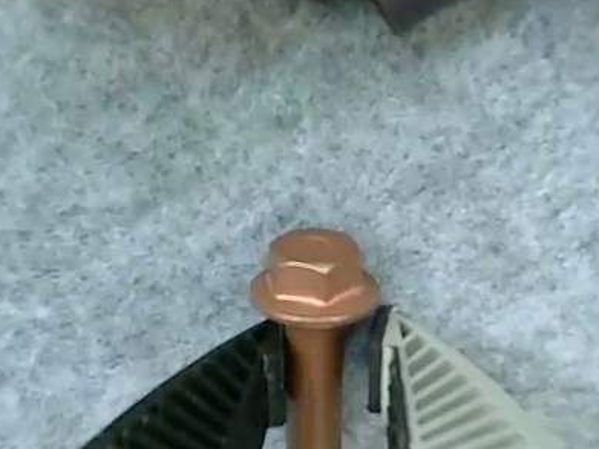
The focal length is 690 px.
1. depth of the spot at pixel <218, 80>
Measure in millimetres. Number only.
104
2. What's the length of the vector from the spot at pixel <535, 163> to the copper bolt at <313, 402> (millimetres)? Number only.
52
3. If I'm looking through this camera, how far away is the copper bolt at <313, 402> (millimetres)? Number only.
112
4. the camera and the spot at pixel <593, 83> more than 190 mm apart? True or false?
false
5. Calculate the distance from the spot at pixel <573, 25> to the spot at pixel <328, 408>. Measure in millimetres. Number only.
70
6. what is distance of the spot at pixel <130, 400> to the camera
Measure in millimetres. Number only.
122
